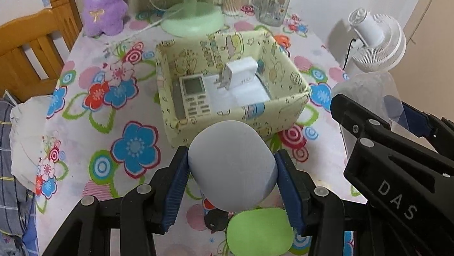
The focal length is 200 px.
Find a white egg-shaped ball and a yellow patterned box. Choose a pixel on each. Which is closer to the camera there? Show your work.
White egg-shaped ball: at (232, 166), depth: about 10.4 cm
Yellow patterned box: at (179, 57), depth: about 31.5 cm
Depths: 10.4 < 31.5
Closer to the camera: white egg-shaped ball
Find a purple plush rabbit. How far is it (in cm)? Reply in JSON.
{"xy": [105, 9], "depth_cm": 38.6}
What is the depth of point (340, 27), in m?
0.799
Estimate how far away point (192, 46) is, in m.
0.307
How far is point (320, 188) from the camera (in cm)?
7.4
